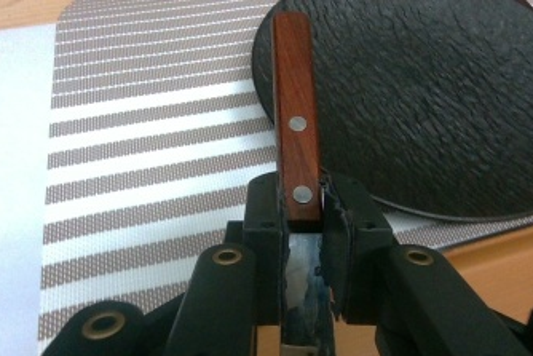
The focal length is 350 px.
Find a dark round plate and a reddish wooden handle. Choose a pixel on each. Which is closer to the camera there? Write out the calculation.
Dark round plate: pixel (463, 99), depth ≈ 21.5 cm
Reddish wooden handle: pixel (291, 35), depth ≈ 11.7 cm
Compare the depths: 11.7 < 21.5
Answer: reddish wooden handle
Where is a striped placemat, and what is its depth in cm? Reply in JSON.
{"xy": [163, 136], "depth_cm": 20.4}
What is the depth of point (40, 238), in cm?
17.2
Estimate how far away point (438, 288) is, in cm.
6.2
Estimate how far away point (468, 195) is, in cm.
17.2
